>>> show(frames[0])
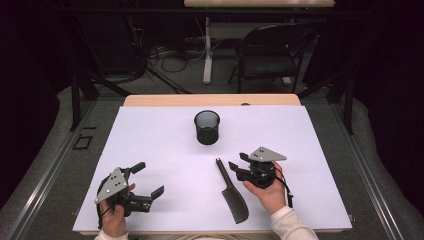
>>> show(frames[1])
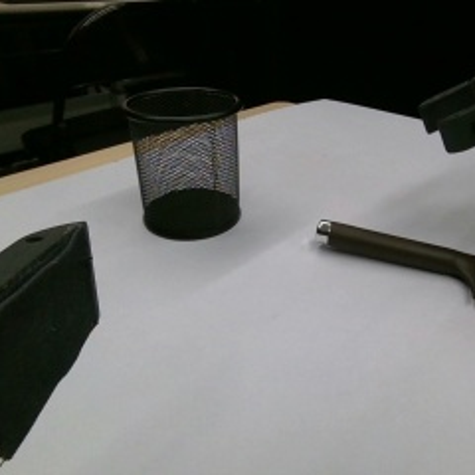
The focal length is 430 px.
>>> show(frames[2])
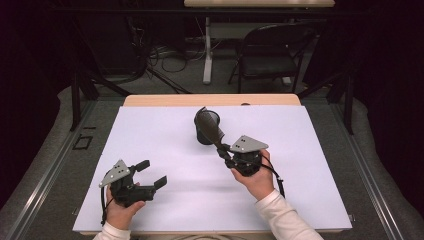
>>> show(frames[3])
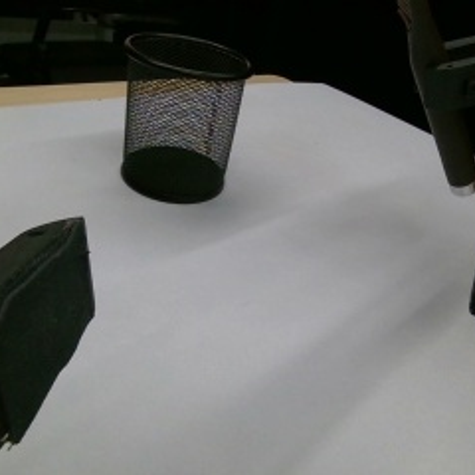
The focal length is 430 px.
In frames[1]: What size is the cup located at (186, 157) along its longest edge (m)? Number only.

0.123

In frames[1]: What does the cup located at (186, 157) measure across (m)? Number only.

0.075

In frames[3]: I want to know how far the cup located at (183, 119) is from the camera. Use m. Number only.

0.284

